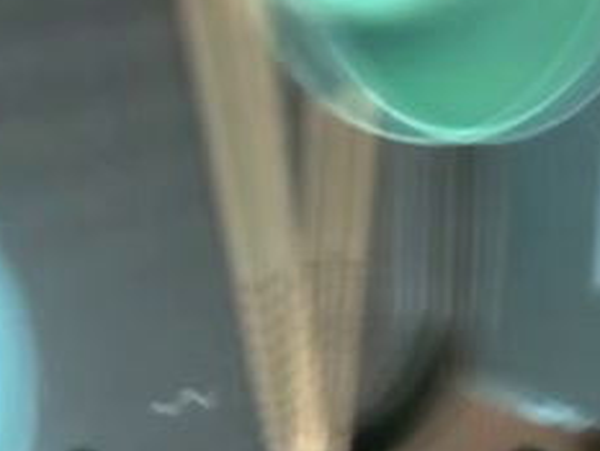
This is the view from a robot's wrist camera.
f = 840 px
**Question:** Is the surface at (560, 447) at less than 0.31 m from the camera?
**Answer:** no

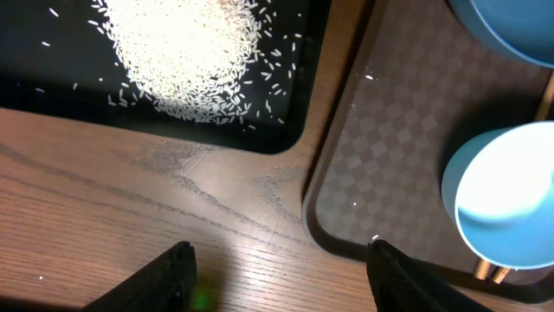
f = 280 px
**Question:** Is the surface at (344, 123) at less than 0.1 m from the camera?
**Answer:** no

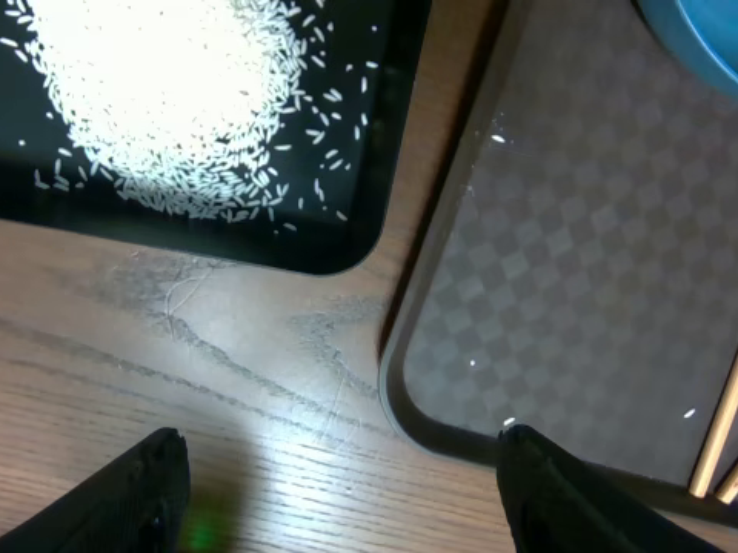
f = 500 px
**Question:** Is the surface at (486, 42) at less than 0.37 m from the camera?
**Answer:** yes

